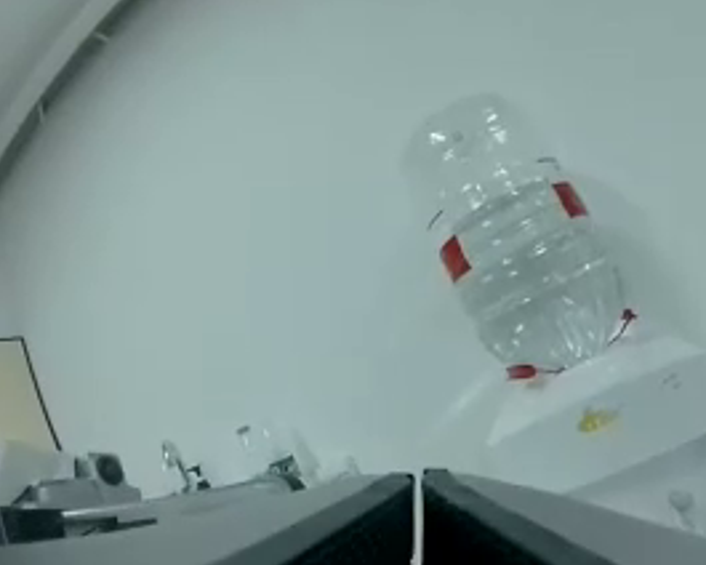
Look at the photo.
Which sits further from the lens, the spot at pixel (403, 427) or the point at (630, 419)? Tell me briefly.
Answer:
The farther one is the spot at pixel (403, 427).
What's the z-distance of the spot at pixel (582, 219) from the camera? Tell me briefly.
Answer:
I'd estimate 20.2 inches.
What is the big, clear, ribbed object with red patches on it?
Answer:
It is a large plastic water bottle.
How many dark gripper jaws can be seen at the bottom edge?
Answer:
Two jaws.
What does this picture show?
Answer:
A tilted view from a gripper camera shows a large clear water bottle upside down on a white stand against a pale wall, with a cluttered surface at the lower left.
In this picture, how far from the camera is the spot at pixel (94, 73)? Tell me briefly.
Answer:
Looks like 62.0 inches.
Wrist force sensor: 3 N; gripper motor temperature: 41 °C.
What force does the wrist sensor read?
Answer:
3 N
